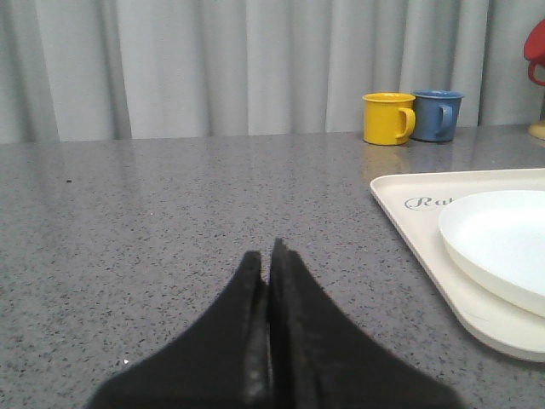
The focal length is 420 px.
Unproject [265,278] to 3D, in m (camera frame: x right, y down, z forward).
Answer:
(-0.006, 0.069, 0.311)

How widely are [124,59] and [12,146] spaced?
25.0 cm

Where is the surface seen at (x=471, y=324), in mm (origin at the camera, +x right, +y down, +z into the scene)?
(109, 76, 232)

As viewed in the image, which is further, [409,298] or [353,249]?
[353,249]

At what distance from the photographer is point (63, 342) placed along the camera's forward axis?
24.5 centimetres

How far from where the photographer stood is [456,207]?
0.36 meters

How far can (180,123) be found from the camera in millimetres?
710

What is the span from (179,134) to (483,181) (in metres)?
0.47

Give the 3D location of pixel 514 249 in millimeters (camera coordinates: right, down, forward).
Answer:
(182, 48, 318)

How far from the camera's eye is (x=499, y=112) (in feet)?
2.42

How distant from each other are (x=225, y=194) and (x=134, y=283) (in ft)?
0.58

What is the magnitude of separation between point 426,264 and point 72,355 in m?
0.23

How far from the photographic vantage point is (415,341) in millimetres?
236

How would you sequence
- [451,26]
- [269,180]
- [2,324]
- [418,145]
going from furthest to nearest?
[451,26] → [418,145] → [269,180] → [2,324]

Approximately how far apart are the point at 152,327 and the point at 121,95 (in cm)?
54.1

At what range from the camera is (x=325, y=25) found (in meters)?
0.68

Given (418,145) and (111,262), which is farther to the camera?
(418,145)

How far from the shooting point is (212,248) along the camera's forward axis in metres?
0.35

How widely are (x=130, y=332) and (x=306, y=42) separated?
1.832 feet

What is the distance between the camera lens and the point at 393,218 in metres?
0.36

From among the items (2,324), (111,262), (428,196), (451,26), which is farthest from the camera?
(451,26)

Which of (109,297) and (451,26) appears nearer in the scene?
(109,297)

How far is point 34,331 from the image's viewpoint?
255 mm
